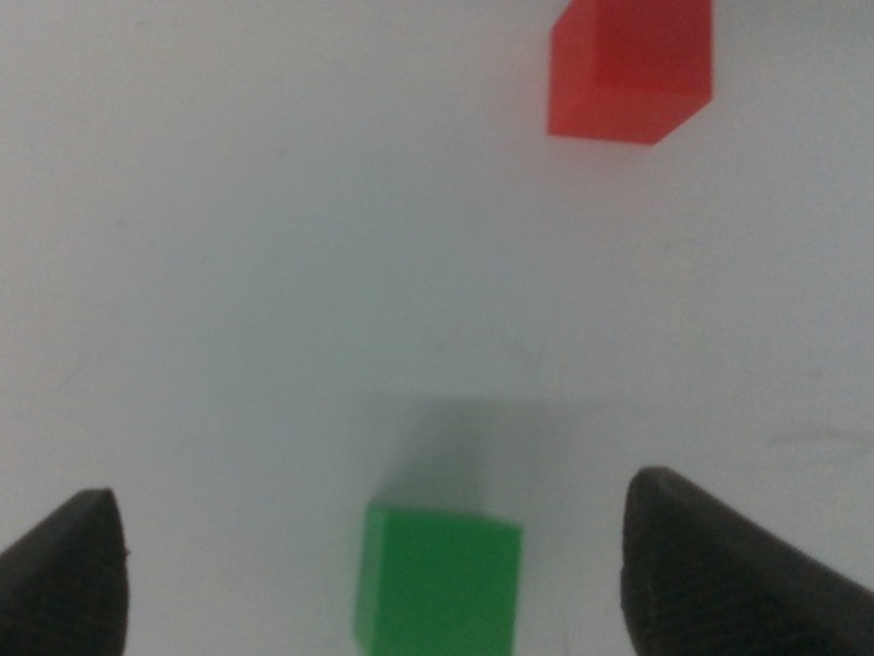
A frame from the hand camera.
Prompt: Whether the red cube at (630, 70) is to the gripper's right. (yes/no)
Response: yes

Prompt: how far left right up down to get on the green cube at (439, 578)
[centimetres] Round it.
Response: 3 cm to the right and 11 cm down

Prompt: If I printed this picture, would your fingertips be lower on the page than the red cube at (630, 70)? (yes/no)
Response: yes

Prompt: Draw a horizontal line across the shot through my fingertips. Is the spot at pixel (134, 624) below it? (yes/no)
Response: yes

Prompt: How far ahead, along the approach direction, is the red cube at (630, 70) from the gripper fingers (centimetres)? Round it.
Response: 23 cm

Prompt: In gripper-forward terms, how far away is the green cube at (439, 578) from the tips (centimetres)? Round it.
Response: 14 cm

